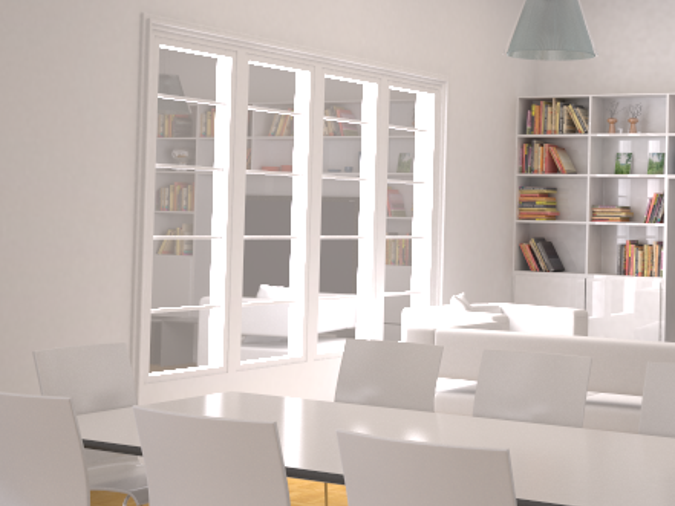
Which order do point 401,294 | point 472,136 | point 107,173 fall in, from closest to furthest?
point 107,173
point 401,294
point 472,136

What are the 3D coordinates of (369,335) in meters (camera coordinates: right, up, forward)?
(0.23, -0.57, 9.53)

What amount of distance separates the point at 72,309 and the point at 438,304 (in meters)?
3.73

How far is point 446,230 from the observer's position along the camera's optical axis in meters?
10.3

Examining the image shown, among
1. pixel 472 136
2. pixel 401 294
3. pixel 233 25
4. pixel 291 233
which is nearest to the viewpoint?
pixel 233 25

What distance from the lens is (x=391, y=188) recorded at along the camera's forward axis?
975cm

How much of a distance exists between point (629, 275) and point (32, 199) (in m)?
5.44

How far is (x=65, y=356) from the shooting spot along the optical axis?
5.25 m

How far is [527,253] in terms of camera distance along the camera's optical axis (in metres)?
11.3

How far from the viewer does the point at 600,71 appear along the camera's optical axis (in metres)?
11.2

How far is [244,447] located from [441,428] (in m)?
1.32

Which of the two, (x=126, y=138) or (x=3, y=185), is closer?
(x=3, y=185)

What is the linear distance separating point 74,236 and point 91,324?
0.48 m

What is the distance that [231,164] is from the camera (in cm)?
819

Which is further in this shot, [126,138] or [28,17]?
[126,138]

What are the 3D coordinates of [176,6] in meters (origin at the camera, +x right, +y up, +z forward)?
(-0.90, 1.39, 7.73)

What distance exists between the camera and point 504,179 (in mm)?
11102

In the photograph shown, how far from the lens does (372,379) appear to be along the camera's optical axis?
570 centimetres

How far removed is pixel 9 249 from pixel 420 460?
406 centimetres

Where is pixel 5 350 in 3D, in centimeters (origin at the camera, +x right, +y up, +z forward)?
(-160, -47, 682)

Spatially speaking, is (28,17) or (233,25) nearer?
(28,17)

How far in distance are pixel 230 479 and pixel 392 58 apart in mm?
6371

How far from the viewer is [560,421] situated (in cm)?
518
